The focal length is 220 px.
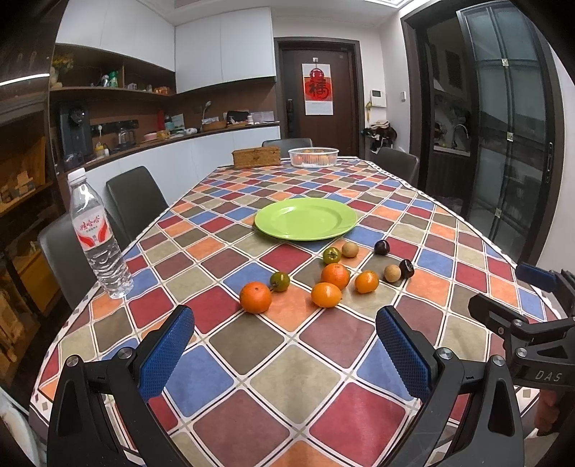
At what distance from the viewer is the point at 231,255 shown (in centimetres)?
39.1

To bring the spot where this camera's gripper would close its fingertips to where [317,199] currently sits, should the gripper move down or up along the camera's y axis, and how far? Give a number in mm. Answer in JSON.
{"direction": "up", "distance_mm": 149}

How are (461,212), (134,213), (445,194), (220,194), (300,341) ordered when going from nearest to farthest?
(300,341), (220,194), (134,213), (461,212), (445,194)

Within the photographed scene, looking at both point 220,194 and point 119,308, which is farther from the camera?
point 220,194

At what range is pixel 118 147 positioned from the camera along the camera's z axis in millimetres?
1229

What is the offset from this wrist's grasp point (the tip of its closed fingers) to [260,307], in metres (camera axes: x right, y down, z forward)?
(-0.029, 0.041, 0.126)

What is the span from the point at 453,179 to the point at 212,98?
278.0cm

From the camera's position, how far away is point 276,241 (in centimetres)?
42.0

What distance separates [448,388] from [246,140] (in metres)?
2.237

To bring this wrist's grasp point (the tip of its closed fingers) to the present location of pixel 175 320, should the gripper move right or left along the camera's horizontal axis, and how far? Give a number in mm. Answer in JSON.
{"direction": "left", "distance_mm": 50}

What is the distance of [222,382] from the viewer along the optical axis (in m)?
0.185

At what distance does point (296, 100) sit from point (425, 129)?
4.742 feet

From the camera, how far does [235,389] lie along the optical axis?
178 mm

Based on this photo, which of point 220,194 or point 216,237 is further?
point 220,194

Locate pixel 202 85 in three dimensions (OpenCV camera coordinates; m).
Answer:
(-0.797, -1.530, 1.623)

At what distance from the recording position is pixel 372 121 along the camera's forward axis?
6.913 feet

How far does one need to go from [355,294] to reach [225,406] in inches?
8.35

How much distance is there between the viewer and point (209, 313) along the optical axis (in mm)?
270

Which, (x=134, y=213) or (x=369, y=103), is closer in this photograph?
(x=134, y=213)

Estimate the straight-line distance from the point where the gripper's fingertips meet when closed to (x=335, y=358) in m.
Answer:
0.123

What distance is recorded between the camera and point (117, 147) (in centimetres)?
123.1

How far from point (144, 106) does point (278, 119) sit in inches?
56.08

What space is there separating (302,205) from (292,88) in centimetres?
227.9

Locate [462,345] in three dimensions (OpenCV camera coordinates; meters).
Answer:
(0.212, 0.121, 0.180)

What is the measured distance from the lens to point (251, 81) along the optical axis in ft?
5.716

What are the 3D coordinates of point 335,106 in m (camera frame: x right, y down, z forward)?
(0.592, -1.619, 2.193)

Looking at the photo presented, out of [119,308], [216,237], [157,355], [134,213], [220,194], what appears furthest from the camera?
[134,213]
